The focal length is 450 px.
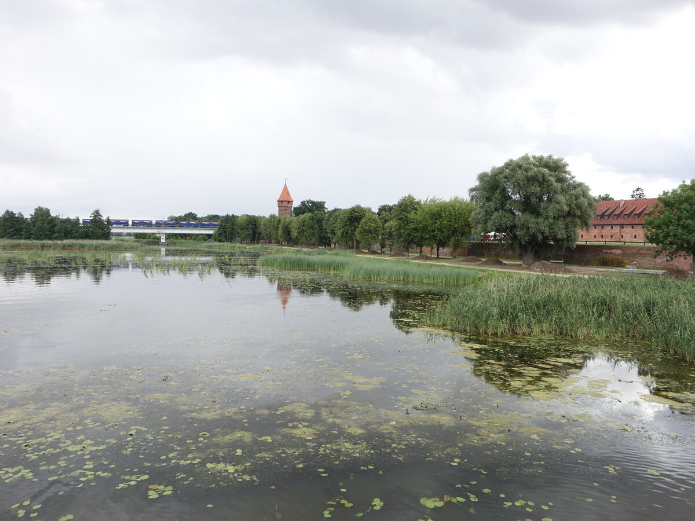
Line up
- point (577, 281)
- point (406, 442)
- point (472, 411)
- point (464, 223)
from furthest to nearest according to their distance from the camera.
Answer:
point (464, 223) > point (577, 281) > point (472, 411) > point (406, 442)

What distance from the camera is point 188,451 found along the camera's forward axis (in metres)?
6.09

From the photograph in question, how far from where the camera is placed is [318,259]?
124 feet

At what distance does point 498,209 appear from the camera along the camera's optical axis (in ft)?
131

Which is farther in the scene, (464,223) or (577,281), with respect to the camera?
(464,223)

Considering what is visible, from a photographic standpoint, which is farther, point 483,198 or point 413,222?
point 413,222

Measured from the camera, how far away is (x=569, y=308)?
14445 millimetres

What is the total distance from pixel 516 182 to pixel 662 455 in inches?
1339

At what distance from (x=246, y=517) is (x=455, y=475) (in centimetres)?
257

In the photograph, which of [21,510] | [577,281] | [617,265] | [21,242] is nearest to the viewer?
[21,510]

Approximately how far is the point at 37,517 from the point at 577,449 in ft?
22.0

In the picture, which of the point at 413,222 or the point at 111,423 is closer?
the point at 111,423

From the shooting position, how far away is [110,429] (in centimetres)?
669

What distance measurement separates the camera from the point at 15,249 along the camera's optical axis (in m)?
58.6

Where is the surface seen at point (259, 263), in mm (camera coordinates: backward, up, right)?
(-40469, -285, -7848)

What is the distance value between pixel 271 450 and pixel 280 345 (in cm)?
600

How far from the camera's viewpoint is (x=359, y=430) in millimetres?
6840

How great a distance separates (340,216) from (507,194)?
99.9 ft

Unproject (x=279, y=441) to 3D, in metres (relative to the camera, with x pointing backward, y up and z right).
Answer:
(-6.44, -2.57, -0.97)

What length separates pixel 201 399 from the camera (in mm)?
8039

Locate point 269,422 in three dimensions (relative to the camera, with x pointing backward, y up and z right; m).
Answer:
(-7.08, -2.54, -1.22)

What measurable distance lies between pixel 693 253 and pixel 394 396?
2737 cm

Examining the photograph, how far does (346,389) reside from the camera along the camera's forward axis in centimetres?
866
